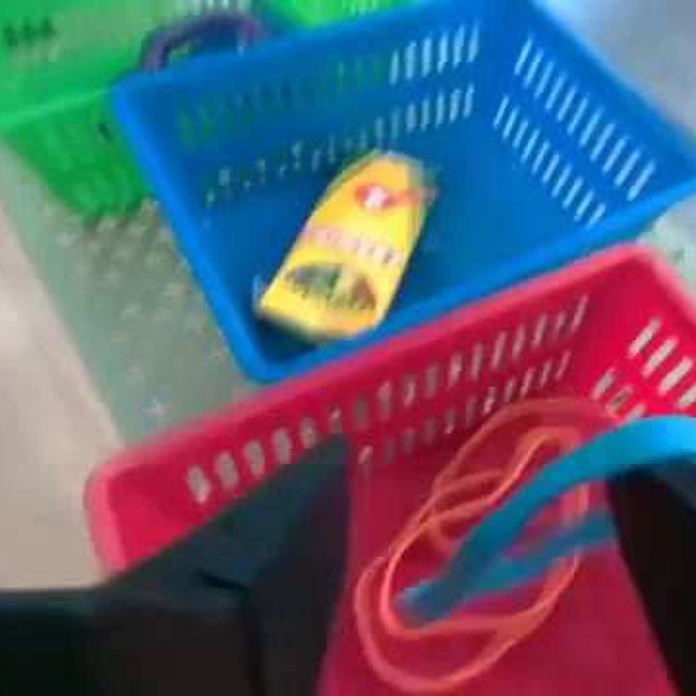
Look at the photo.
What's the planar correction from the current tool axis to the yellow packet seen at <327, 298>?
A. left by 4.2 cm; up by 0.4 cm
B. right by 4.2 cm; up by 0.4 cm
A

Does the TCP fall short of the yellow packet seen at <327, 298> after 20 cm along its heading?
A. Yes
B. No
B

